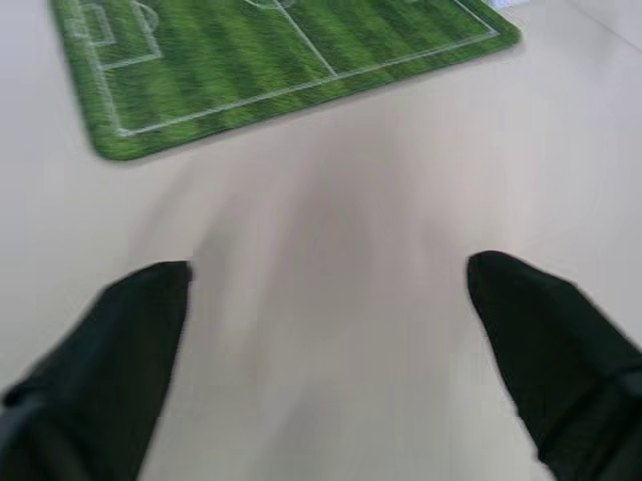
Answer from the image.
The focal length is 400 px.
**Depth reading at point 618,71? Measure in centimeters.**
21.9 cm

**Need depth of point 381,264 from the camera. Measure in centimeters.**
13.9 cm

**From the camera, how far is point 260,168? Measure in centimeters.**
15.9 cm

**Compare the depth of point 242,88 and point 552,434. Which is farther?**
Point 242,88

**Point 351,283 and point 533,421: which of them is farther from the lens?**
Point 351,283

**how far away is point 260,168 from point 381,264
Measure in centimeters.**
6.2 cm

